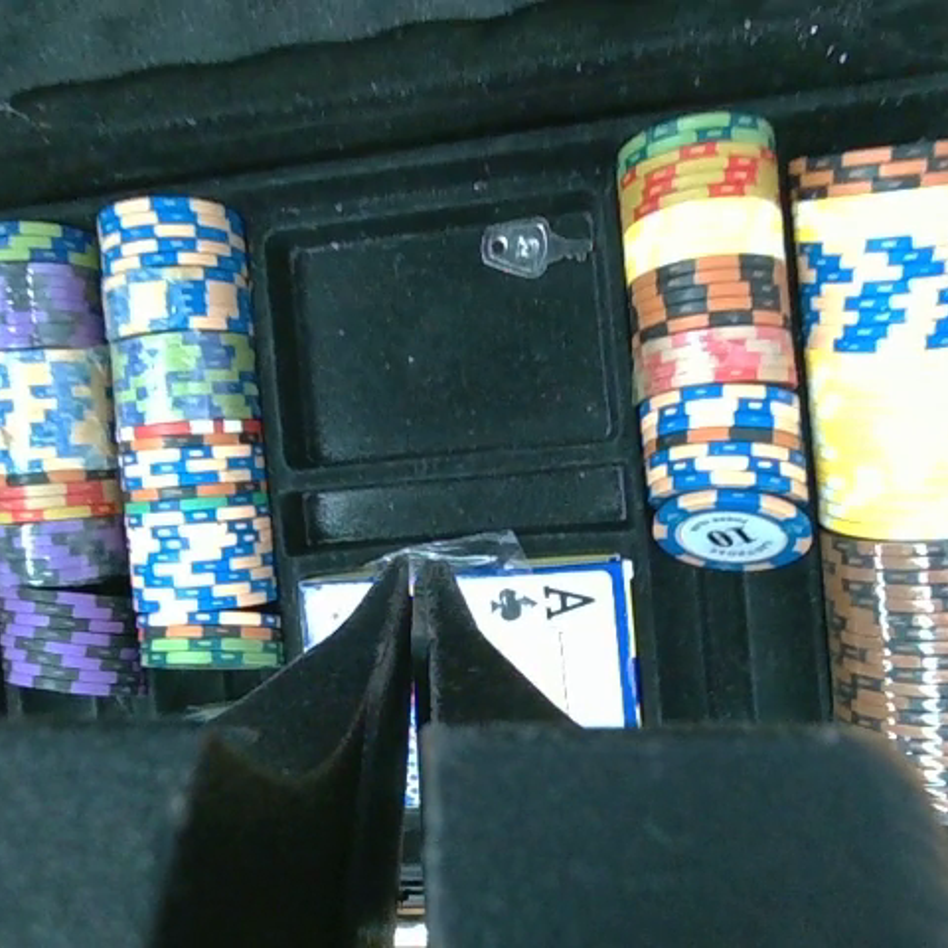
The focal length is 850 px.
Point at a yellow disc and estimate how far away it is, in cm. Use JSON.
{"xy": [725, 226], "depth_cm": 20.1}
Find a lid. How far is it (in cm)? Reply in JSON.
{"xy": [70, 97], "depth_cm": 23.1}
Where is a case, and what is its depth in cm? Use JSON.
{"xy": [395, 123], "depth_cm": 22.2}
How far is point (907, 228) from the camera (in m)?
0.196
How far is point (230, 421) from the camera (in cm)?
22.9
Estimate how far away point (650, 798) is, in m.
0.032
